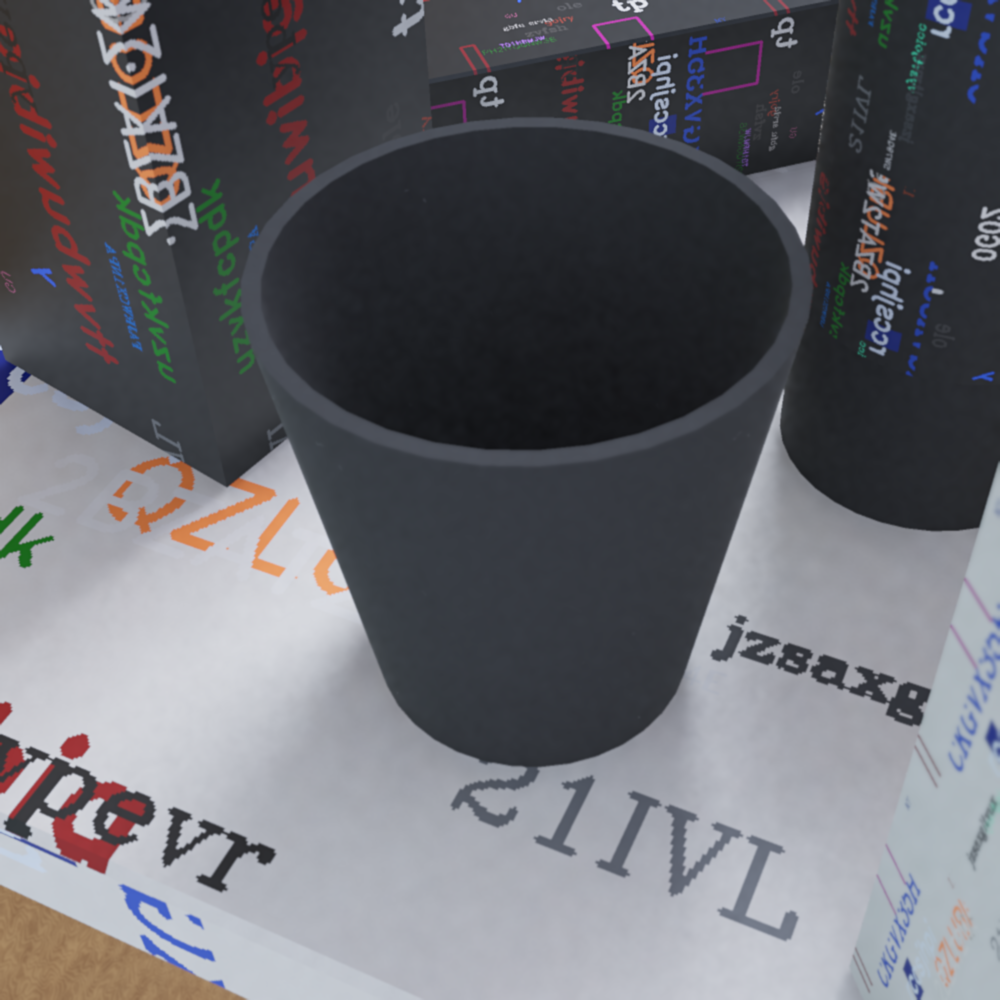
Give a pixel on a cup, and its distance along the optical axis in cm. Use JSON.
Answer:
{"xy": [529, 350], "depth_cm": 27.6}

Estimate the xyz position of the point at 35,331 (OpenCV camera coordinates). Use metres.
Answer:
(-0.104, -0.038, 0.328)

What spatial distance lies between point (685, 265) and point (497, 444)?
2.25 inches

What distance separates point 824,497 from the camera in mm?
309

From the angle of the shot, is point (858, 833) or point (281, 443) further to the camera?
point (281, 443)

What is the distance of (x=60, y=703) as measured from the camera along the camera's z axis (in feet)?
0.909

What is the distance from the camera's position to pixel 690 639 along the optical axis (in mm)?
256

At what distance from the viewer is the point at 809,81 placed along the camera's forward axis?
37.8 centimetres

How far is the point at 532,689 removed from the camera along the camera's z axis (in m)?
0.240

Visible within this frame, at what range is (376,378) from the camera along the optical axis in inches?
10.39

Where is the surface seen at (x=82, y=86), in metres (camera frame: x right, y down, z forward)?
(-0.073, -0.073, 0.256)

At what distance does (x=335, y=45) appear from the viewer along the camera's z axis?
28.3 centimetres

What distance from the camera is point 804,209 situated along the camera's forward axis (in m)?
0.382

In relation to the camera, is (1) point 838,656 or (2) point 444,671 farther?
(1) point 838,656

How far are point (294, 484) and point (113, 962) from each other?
550 mm

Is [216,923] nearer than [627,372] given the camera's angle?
Yes

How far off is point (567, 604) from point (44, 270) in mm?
152

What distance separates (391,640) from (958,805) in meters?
0.100
